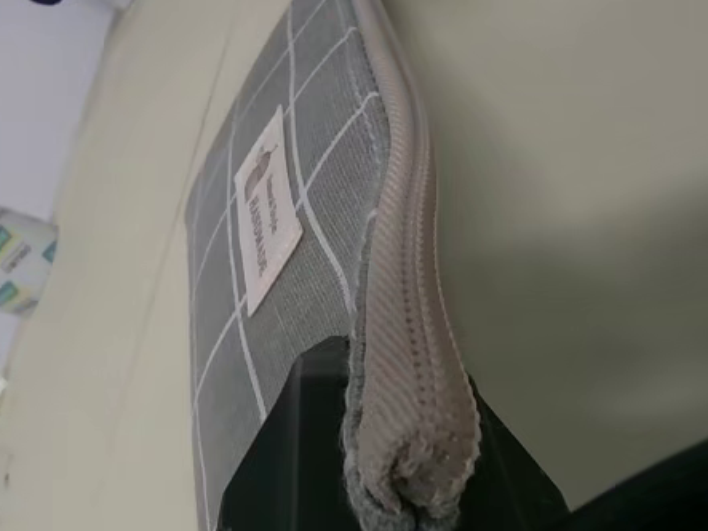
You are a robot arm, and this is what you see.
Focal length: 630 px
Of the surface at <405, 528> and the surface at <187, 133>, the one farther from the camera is the surface at <187, 133>.
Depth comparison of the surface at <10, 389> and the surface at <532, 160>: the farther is the surface at <10, 389>.
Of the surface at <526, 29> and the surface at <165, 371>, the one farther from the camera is the surface at <165, 371>.
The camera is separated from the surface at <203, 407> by 147 millimetres.
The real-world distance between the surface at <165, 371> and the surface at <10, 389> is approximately 353 millimetres.
